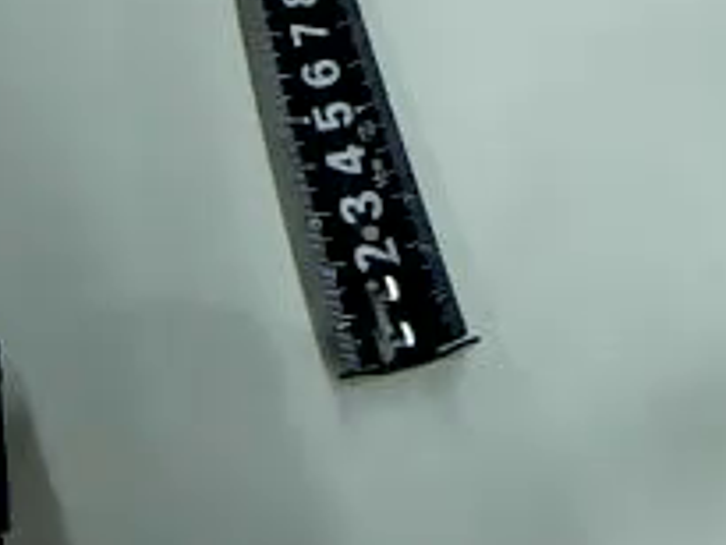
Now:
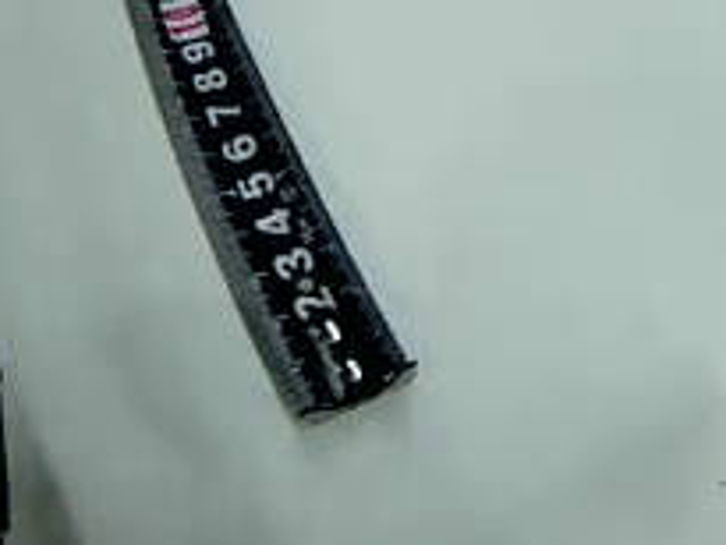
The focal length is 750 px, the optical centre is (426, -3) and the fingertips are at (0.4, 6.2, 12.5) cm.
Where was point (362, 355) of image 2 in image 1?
[418, 319]
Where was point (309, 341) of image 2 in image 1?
[365, 295]
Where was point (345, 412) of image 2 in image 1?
[390, 377]
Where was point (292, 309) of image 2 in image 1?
[351, 257]
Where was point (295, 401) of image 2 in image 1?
[338, 360]
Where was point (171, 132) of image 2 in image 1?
[249, 46]
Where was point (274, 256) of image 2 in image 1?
[341, 197]
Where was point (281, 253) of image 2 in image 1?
[349, 194]
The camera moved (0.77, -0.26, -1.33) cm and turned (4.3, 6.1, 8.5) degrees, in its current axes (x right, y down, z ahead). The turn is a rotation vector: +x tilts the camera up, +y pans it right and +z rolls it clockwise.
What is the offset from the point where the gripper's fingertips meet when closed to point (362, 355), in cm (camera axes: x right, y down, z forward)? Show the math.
Same point in image 1: (418, 319)
Lens distortion: too large to triangulate
Estimated depth ~ 13.4 cm
Right of the camera ~ -1.3 cm
Down from the camera ~ 7.0 cm
Offset = (right, down, depth) - fingertips = (-1.3, 7.0, 13.4) - (0.4, 6.2, 12.5) = (-1.7, 0.8, 0.9) cm
Would the fingertips close on that exact spot? maybe
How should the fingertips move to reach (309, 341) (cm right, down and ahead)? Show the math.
Same point in image 1: (365, 295)
Lens distortion: too large to triangulate
Estimated depth ~ 13.6 cm
Right of the camera ~ -2.3 cm
Down from the camera ~ 6.8 cm
Offset = (right, down, depth) - fingertips = (-2.3, 6.8, 13.6) - (0.4, 6.2, 12.5) = (-2.7, 0.6, 1.1) cm
Would the fingertips close on that exact spot? maybe
